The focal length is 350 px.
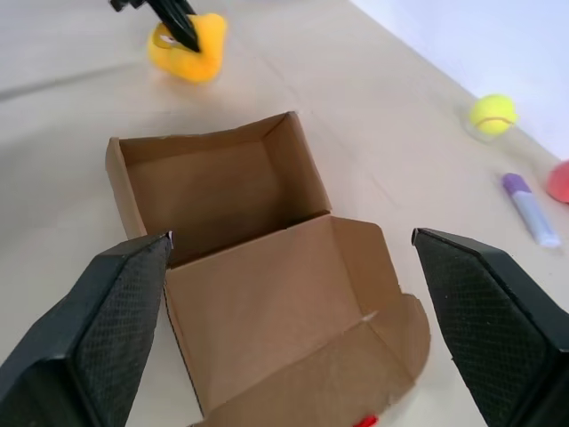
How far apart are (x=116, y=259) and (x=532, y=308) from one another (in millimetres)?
80

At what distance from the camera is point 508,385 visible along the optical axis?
63mm

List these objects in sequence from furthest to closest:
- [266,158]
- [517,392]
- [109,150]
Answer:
[266,158] → [109,150] → [517,392]

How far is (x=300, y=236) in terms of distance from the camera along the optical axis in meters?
0.275

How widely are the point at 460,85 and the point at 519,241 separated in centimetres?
35.1

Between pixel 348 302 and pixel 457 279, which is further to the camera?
pixel 348 302

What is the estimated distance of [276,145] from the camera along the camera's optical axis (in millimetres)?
325

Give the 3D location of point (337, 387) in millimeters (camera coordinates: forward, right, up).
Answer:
(243, 40, -121)

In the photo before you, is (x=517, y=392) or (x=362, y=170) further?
(x=362, y=170)

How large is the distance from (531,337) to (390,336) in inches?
9.09

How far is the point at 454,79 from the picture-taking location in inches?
26.36

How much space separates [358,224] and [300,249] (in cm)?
5.0

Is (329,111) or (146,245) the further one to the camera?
(329,111)

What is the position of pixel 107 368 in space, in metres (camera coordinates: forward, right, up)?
(0.063, -0.031, -0.028)

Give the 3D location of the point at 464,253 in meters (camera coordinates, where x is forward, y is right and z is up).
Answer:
(0.077, 0.041, -0.009)

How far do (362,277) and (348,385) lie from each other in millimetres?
82

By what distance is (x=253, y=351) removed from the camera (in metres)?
0.236

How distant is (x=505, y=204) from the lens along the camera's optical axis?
447 mm

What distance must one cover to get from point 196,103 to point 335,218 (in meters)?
0.223

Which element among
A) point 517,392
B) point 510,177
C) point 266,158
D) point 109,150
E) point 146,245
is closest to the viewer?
point 517,392

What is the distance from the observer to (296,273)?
0.886 feet

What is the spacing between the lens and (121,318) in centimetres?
6.8

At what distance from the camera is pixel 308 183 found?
1.008 ft
